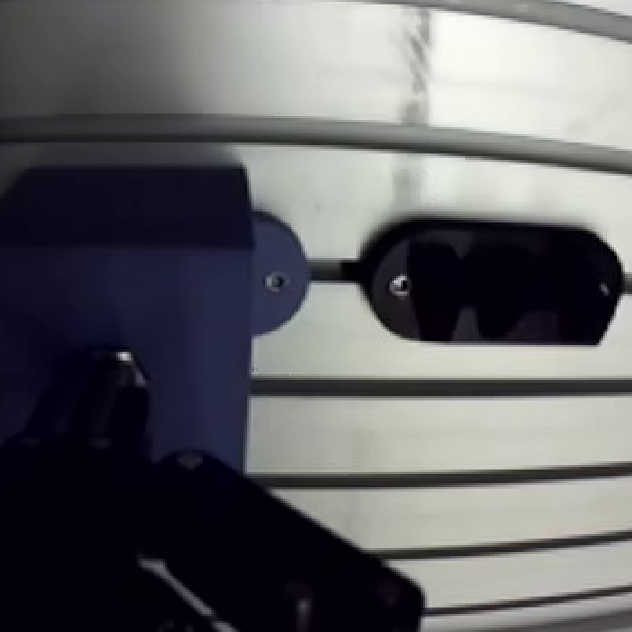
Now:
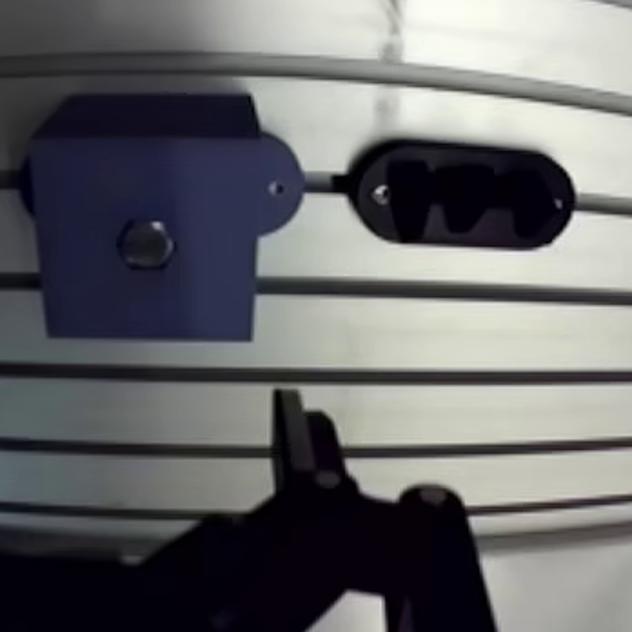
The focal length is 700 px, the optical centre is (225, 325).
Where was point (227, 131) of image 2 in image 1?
[209, 228]
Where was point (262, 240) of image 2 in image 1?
[257, 340]
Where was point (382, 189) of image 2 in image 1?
[401, 280]
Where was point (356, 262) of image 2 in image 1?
[369, 360]
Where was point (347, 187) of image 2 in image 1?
[360, 276]
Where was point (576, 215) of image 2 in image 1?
[623, 299]
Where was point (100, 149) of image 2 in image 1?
[48, 259]
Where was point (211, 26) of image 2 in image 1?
[199, 83]
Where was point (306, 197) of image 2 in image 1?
[310, 288]
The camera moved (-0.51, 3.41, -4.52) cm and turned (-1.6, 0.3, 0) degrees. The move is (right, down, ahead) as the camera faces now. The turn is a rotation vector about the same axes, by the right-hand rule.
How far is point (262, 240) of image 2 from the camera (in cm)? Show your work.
Match in image 1: (257, 340)
Lens distortion: small
Corrected for the turn = (257, 340) rotated by (1.6, -0.3, 0) degrees = (253, 320)
Disparity in y = 320 - 240 = 80 px
Pixels from centre = 320 - 325 = -5 px
Depth = (focal length * move down - pixels from centre * move ahead) / disparity = (700 * 3.41 - (-5) * (-4.52)) / 80 = (2387 - 22.6) / 80 = 2364.4 / 80 = 29.6 cm
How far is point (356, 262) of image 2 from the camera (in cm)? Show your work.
Match in image 1: (369, 360)
Lens distortion: small
Corrected for the turn = (369, 360) rotated by (1.6, -0.3, 0) degrees = (365, 340)
Disparity in y = 340 - 262 = 78 px
Pixels from centre = 340 - 325 = 15 px
Depth = (focal length * move down - pixels from centre * move ahead) / disparity = (700 * 3.41 - 15 * (-4.52)) / 78 = (2387 - (-67.8)) / 78 = 2454.8 / 78 = 31.5 cm
